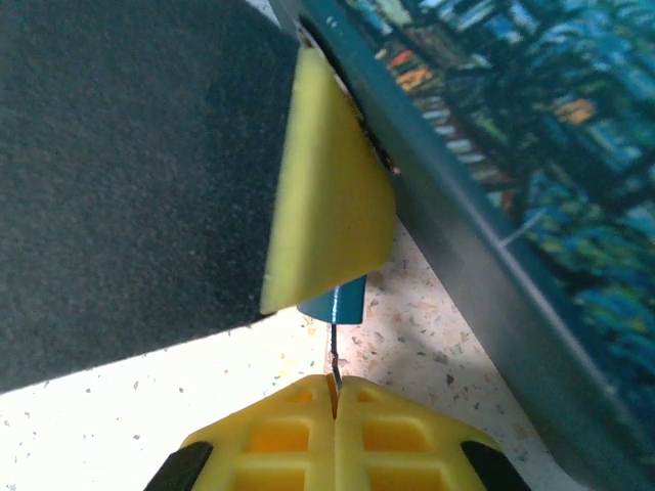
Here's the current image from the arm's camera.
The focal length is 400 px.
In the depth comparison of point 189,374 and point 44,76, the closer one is point 44,76.
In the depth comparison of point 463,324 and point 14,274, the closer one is point 14,274.
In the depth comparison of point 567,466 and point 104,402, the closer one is point 567,466.
